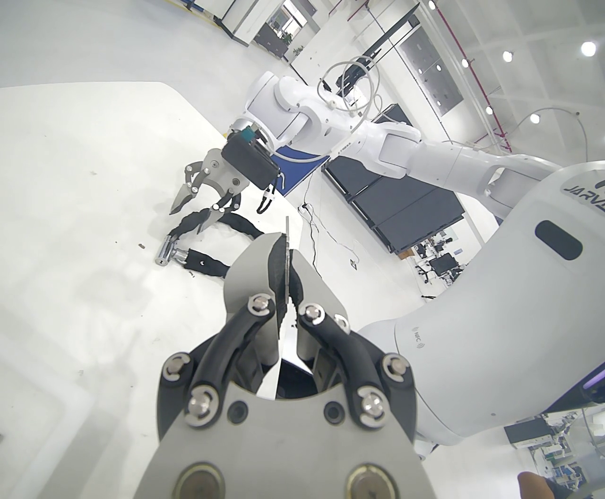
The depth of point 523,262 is 11in.
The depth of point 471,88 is 174in.
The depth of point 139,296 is 11in.
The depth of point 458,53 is 163in.
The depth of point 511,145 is 190in.
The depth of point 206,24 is 139in.
